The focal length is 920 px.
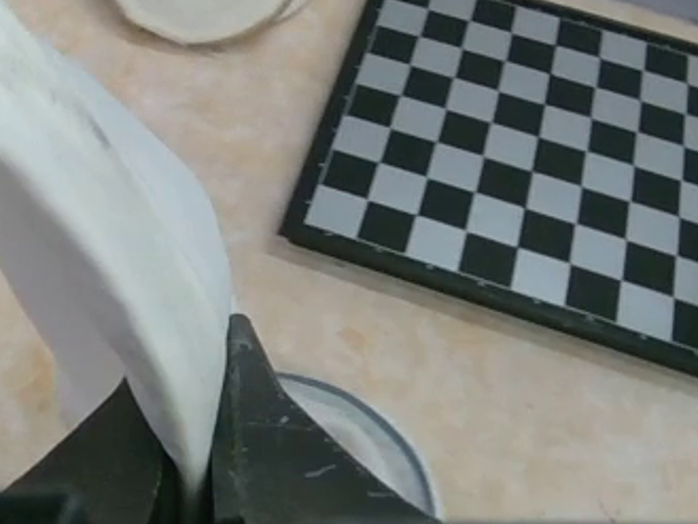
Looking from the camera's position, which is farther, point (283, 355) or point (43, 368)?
point (283, 355)

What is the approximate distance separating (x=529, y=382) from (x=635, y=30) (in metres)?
0.352

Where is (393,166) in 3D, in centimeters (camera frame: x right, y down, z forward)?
(3.0, -7.0, 67.8)

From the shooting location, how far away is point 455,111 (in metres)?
0.720

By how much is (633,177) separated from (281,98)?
26.9cm

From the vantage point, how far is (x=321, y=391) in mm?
480

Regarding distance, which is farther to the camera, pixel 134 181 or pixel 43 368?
pixel 43 368

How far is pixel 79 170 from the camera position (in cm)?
9.1

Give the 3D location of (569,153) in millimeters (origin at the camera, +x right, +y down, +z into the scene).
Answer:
(161, -82, 716)

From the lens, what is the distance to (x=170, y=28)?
2.340ft

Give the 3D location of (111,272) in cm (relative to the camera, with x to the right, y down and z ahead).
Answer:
(-2.4, 0.1, 9.2)

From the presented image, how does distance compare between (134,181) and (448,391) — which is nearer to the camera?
(134,181)

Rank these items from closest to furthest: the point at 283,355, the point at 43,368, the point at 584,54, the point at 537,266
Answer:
the point at 43,368 → the point at 283,355 → the point at 537,266 → the point at 584,54

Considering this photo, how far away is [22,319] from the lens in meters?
0.576

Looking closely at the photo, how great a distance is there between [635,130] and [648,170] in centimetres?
3.9

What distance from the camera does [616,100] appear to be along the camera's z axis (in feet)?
2.481

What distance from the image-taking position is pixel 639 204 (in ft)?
2.302

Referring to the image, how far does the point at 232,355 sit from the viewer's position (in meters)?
0.122

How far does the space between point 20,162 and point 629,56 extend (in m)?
0.766

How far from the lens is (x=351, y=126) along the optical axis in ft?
2.268

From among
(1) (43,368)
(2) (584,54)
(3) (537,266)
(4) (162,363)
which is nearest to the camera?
(4) (162,363)

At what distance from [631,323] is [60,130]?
23.40 inches

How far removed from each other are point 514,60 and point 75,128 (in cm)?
70.3
